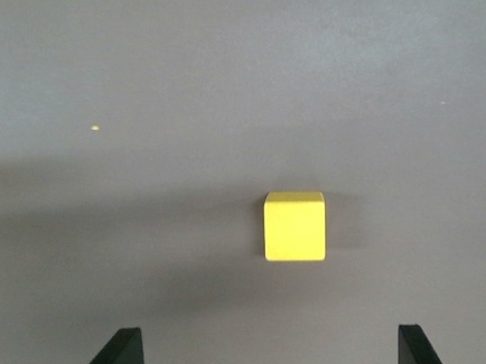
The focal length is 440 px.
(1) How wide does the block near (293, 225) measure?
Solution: 5.0 centimetres
